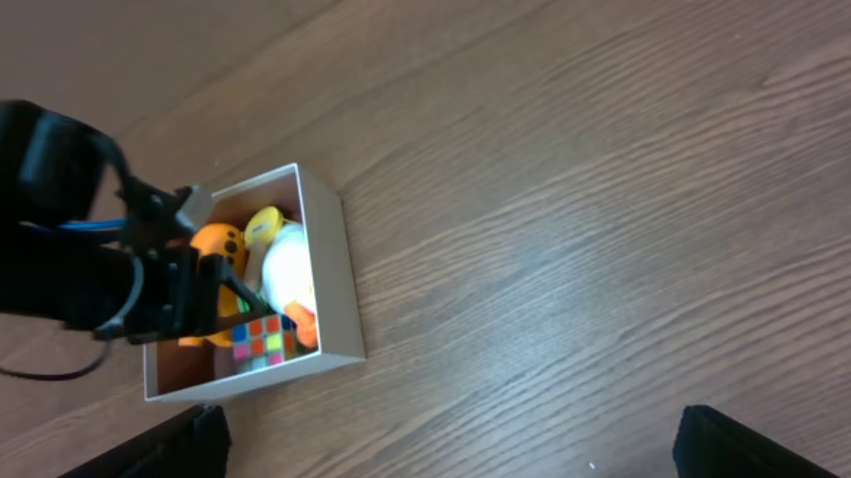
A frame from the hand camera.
tcp to the multicoloured plastic puzzle cube along the approach axis, how far
Use cm.
Answer: Approx. 30.9cm.
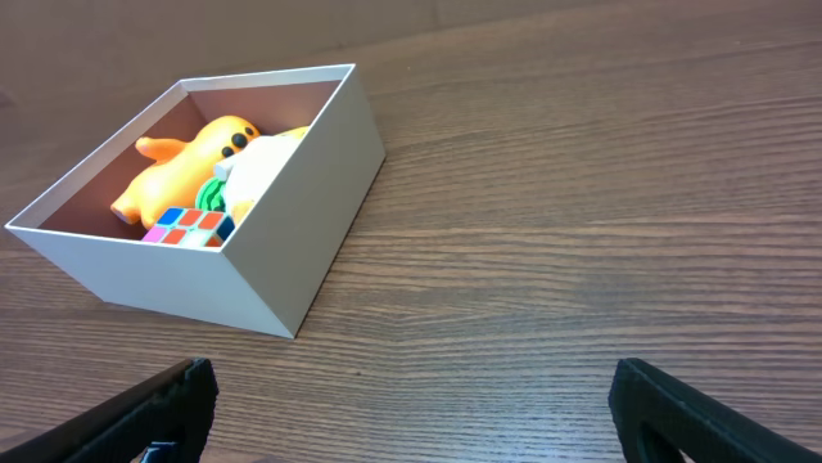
tcp to the coloured puzzle cube along the approach axis, how far
Use cm.
Answer: Approx. 18.9cm.
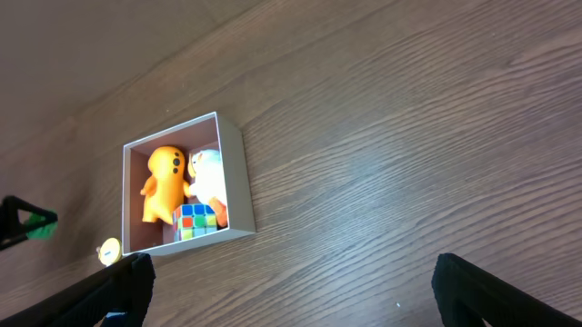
tcp to the multicoloured plastic puzzle cube along the approach axis, how far
Use cm.
Answer: Approx. 31.8cm.
